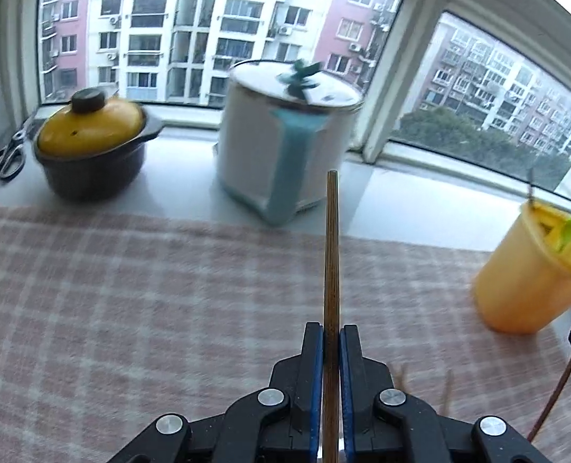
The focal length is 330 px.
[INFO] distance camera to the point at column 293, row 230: 16 inches
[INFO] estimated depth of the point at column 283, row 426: 3 inches
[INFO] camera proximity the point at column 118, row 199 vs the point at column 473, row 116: the point at column 118, row 199
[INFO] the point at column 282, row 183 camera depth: 13 inches
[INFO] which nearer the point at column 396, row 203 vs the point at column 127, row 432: the point at column 127, row 432
